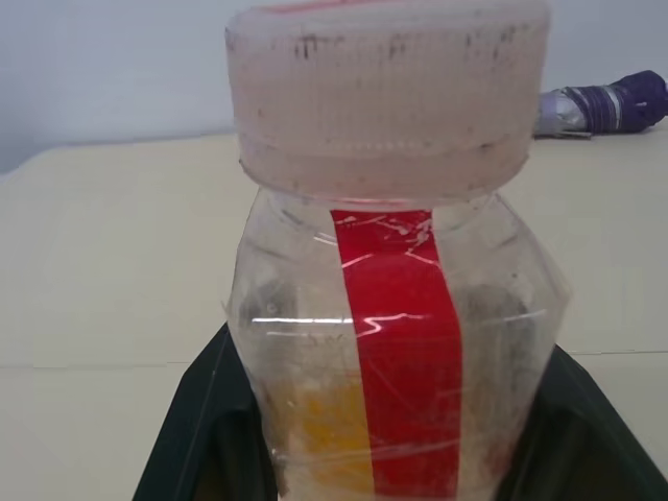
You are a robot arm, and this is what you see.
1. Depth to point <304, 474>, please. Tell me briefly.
Around 6.6 centimeters.
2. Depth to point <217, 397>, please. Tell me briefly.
Around 6.2 centimeters.
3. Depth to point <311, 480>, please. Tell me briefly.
Around 6.6 centimeters.
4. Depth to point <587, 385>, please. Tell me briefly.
Around 6.9 centimeters.
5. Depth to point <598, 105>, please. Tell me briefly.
Around 40.6 centimeters.
